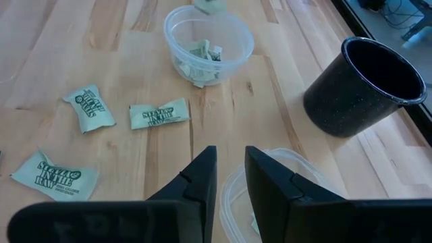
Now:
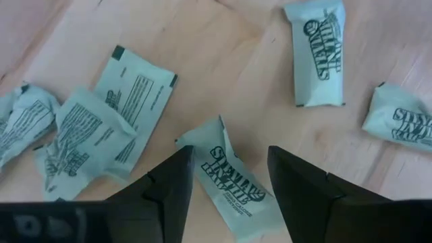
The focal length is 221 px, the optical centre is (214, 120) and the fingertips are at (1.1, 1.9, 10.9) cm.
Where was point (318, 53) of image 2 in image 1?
[85, 107]
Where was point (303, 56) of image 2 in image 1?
[80, 112]
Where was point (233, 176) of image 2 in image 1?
[56, 171]
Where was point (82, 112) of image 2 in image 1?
out of view
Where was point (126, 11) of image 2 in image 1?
out of view
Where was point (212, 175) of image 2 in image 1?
[43, 181]
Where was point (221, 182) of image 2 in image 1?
[50, 181]
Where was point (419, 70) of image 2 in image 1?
[150, 94]
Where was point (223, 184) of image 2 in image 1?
[52, 182]
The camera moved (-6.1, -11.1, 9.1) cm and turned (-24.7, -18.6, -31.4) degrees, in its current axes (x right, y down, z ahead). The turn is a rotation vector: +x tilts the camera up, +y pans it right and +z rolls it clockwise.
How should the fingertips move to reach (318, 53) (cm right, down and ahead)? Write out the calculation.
Match in image 1: (85, 107)
Lens distortion: small
With the camera's turn undone = (85, 107) rotated by (24.7, 18.6, 31.4) degrees = (205, -40)
Parallax in x = 205 − 318 = -113 px
Pixels from centre = 205 − 214 = -9 px
Depth = (focal length × move right − pixels from centre × move ahead) ÷ parallax = (221 × (-6.1) − (-9) × 9.1) ÷ (-113) = (-1348.1 − (-81.9)) ÷ (-113) = -1266.2 ÷ (-113) = 11.2 cm
Right of the camera = (x − centre x) × depth ÷ focal length = (318 − 214) × 11.2 ÷ 221 = 5.3 cm
Down from the camera = (y − centre y) × depth ÷ focal length = (53 − 120) × 11.2 ÷ 221 = -3.4 cm
From the fingertips = (right, down, depth) − fingertips = (5.3, -3.4, 11.2) − (1.1, 1.9, 10.9) = (4.2, -5.3, 0.3) cm
Would the fingertips close on that exact spot? no
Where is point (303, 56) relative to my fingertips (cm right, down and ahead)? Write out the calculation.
Match in image 1: (80, 112)
Lens distortion: small
With the camera's turn undone = (80, 112) rotated by (24.7, 18.6, 31.4) degrees = (198, -36)
Parallax in x = 198 − 303 = -105 px
Pixels from centre = 198 − 214 = -16 px
Depth = (focal length × move right − pixels from centre × move ahead) ÷ parallax = (221 × (-6.1) − (-16) × 9.1) ÷ (-105) = (-1348.1 − (-145.6)) ÷ (-105) = -1202.5 ÷ (-105) = 11.5 cm
Right of the camera = (x − centre x) × depth ÷ focal length = (303 − 214) × 11.5 ÷ 221 = 4.6 cm
Down from the camera = (y − centre y) × depth ÷ focal length = (56 − 120) × 11.5 ÷ 221 = -3.3 cm
From the fingertips = (right, down, depth) − fingertips = (4.6, -3.3, 11.5) − (1.1, 1.9, 10.9) = (3.5, -5.2, 0.6) cm
Would the fingertips close on that exact spot? no
